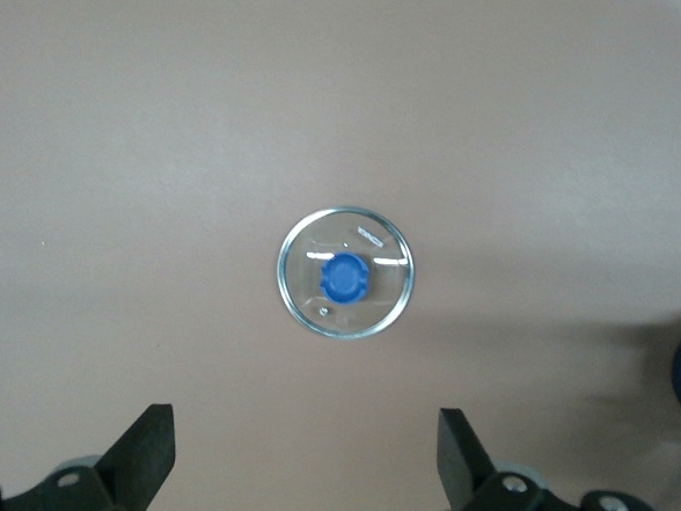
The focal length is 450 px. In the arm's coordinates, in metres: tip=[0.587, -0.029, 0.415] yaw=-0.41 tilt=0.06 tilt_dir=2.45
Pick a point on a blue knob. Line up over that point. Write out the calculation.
Blue knob: at (345, 274)
Going straight down, the gripper lands at: (343, 295)
Offset right in the image: about 0.003 m
Offset up in the image: about 0.025 m
Image right, in the arm's axes = (cos(yaw), sin(yaw)) = (cos(-0.41), sin(-0.41)) = (0.917, -0.399)
Image up, in the arm's axes = (-sin(yaw), cos(yaw)) = (0.399, 0.917)
Move = offset right * image right + offset up * image up = 0.003 * (0.917, -0.399) + 0.025 * (0.399, 0.917) = (0.013, 0.022) m
Target = tip + move = (0.587, -0.029) + (0.013, 0.022) = (0.600, -0.007) m
Distance to move = sqrt(0.013^2 + 0.022^2) = 0.026 m
Lined up before moving (within 0.02 m)? 0.026 >= 0.02, so no
